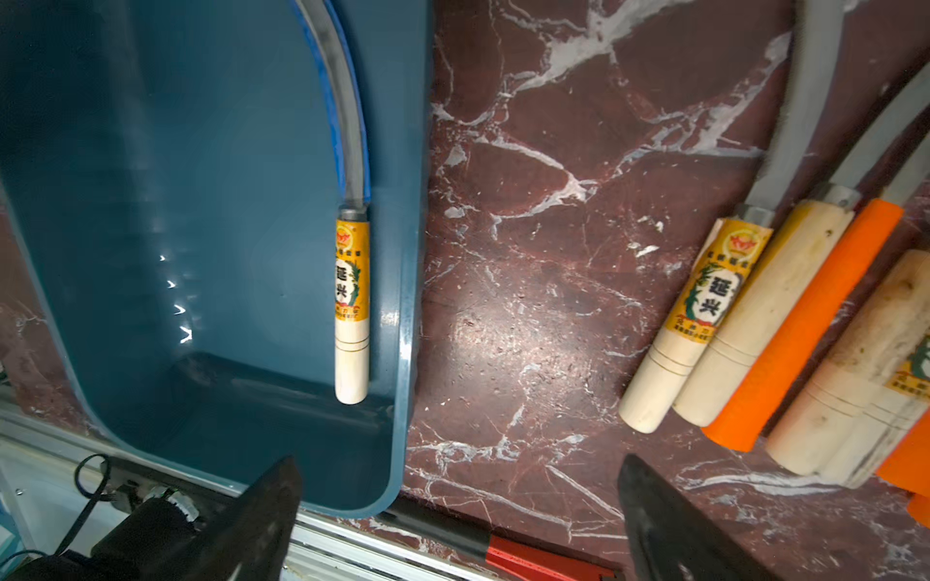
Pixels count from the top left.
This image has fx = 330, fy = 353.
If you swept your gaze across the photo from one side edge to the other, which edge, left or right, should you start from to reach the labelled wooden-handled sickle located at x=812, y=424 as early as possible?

right

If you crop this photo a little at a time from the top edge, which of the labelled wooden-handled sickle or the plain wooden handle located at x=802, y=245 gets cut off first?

the plain wooden handle

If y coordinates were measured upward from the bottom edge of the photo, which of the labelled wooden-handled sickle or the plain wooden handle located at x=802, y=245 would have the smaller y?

the labelled wooden-handled sickle

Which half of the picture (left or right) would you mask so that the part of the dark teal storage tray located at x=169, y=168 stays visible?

right

